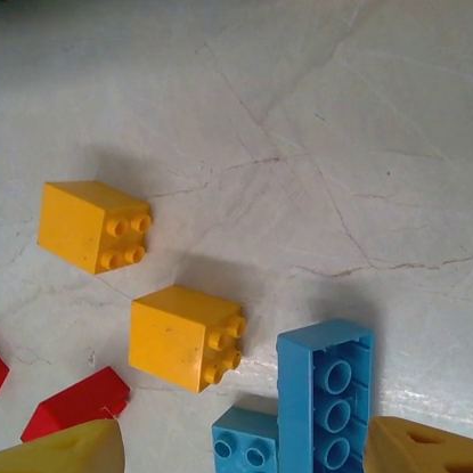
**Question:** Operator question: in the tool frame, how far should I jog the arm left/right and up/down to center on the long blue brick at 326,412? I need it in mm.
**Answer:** Right by 32 millimeters, down by 45 millimeters.

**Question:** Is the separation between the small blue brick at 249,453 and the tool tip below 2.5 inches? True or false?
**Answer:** False.

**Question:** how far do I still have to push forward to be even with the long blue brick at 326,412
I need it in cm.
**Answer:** 5.7 centimeters.

